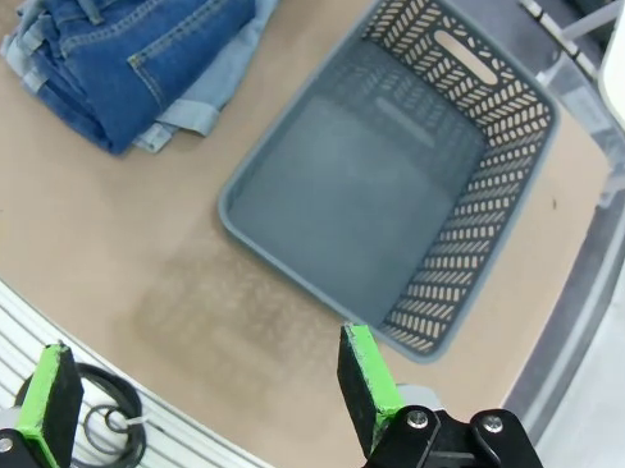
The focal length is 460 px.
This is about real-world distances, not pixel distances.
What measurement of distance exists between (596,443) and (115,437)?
1480 millimetres

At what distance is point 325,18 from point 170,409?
52.2 centimetres

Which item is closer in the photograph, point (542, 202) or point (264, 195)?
point (264, 195)

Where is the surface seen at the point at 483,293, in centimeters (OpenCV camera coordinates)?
(20.4, 7.1, 52.5)

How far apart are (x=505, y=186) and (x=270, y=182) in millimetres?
238

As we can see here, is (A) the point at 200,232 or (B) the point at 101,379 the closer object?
(A) the point at 200,232

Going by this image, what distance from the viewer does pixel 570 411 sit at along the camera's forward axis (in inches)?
57.12

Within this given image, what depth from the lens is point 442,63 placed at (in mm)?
475

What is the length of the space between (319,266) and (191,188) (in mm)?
151

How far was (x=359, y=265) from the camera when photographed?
484 millimetres

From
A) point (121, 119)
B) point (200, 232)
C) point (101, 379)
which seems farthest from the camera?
point (101, 379)

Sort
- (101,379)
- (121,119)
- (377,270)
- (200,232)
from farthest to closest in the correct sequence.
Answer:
(101,379) → (377,270) → (200,232) → (121,119)

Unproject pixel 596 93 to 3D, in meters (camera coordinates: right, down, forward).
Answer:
(1.182, -0.577, 1.619)

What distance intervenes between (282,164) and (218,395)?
0.244 metres

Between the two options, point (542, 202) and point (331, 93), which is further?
point (542, 202)

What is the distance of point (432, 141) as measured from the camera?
516 millimetres

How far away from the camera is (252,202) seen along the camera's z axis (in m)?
0.461

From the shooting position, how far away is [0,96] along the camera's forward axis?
0.403 metres

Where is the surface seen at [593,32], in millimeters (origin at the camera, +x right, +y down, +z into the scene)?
(1341, -949, 1774)

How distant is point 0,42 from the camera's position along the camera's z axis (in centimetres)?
40.4

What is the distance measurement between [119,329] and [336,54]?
325mm

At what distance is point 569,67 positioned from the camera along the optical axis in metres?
1.569

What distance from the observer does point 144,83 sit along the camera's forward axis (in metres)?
0.386
